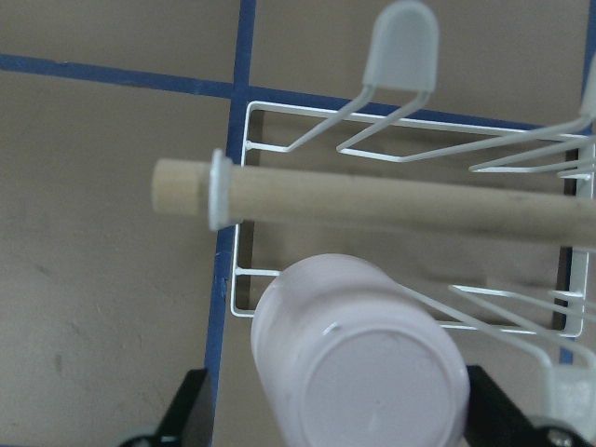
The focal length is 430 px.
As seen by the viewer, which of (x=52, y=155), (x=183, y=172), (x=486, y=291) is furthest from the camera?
(x=486, y=291)

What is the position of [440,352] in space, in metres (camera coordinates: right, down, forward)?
(0.040, 0.036, 0.122)

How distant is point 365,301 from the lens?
0.408 ft

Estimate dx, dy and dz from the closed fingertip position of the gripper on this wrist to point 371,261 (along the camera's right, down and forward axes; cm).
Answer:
(3.4, -3.3, 12.0)

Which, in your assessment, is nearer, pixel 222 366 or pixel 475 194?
pixel 475 194

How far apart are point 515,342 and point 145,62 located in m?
0.299

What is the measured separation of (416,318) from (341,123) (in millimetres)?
179

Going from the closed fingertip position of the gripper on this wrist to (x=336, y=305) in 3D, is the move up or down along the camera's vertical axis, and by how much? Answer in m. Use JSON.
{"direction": "up", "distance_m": 0.034}

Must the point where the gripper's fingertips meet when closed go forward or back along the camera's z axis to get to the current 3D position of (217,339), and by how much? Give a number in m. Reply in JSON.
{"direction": "forward", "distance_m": 0.113}

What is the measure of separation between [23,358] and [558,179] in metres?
0.361

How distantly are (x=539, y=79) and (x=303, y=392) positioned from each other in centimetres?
27.2

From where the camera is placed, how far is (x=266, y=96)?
0.898 feet

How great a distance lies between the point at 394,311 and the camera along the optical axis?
122 millimetres

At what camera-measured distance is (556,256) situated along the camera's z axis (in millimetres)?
289

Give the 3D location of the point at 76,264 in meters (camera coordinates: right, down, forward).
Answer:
(-0.137, 0.025, 0.266)

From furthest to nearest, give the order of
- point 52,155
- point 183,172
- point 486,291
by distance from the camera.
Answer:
point 486,291 > point 52,155 > point 183,172

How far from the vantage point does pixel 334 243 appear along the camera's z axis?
0.911ft

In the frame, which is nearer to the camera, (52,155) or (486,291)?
(52,155)

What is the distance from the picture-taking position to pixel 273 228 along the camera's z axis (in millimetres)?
274

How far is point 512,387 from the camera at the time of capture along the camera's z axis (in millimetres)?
288

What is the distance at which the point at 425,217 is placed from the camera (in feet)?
0.347

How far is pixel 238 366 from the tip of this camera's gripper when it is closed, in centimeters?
12.9

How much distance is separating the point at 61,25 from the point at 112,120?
2.57 inches

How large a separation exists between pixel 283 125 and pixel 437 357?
189 mm

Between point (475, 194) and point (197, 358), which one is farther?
point (197, 358)

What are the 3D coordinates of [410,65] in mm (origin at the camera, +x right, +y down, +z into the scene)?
(32, -45, 125)

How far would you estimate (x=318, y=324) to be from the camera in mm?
122
